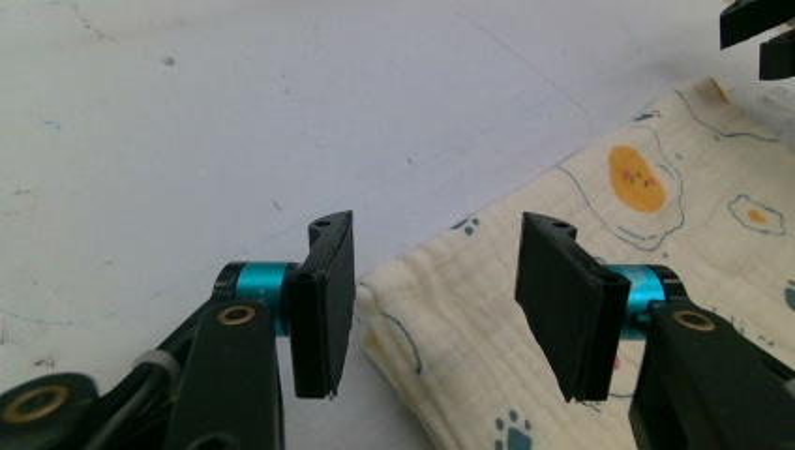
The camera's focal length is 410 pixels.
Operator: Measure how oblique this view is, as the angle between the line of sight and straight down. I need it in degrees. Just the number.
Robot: 37
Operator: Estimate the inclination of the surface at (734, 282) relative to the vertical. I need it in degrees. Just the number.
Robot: 89
